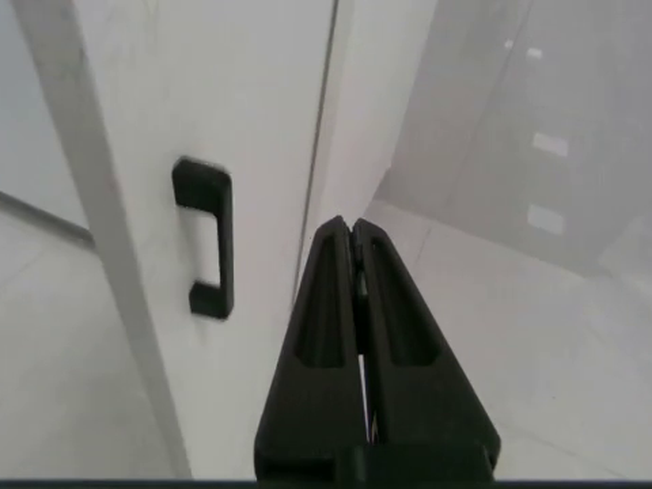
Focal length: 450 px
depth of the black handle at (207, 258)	243mm
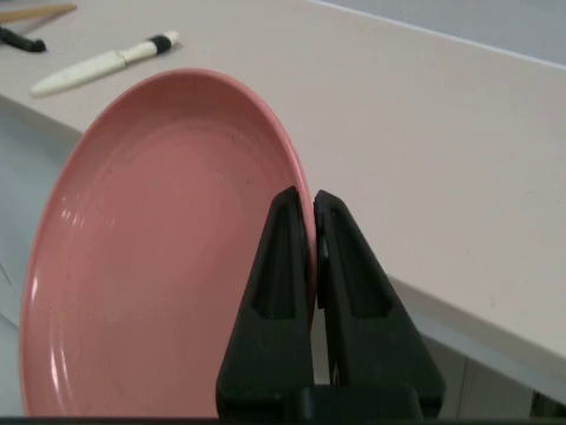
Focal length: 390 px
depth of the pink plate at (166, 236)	166mm
